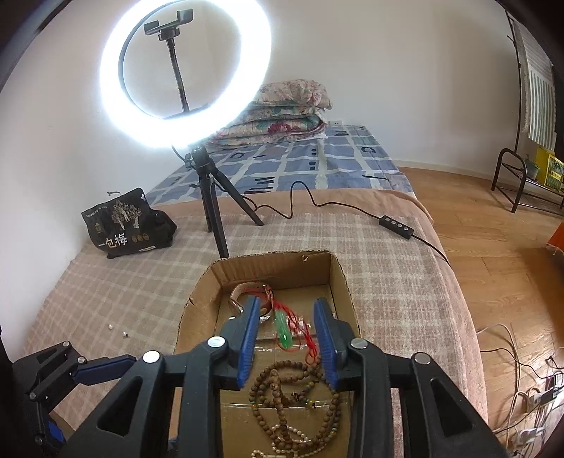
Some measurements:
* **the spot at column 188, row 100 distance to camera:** 97 centimeters
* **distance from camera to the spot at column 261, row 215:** 46 centimeters
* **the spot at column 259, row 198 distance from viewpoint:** 52 centimeters
